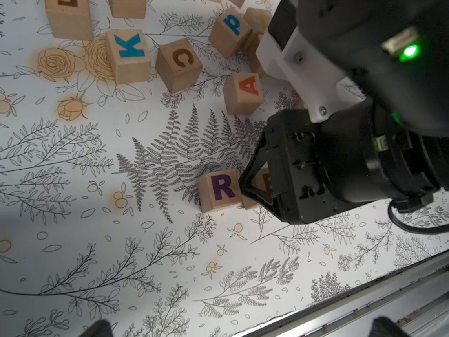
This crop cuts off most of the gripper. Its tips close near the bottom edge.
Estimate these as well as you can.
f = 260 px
| hand lateral shift for the pale block located at [178, 62] (meters; use signs: + is left) | 0.054 |
| the white flower-print table cover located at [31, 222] approach depth from the fingertips (meters) | 0.096 |
| the white flower-print table cover left or right of hand | left |
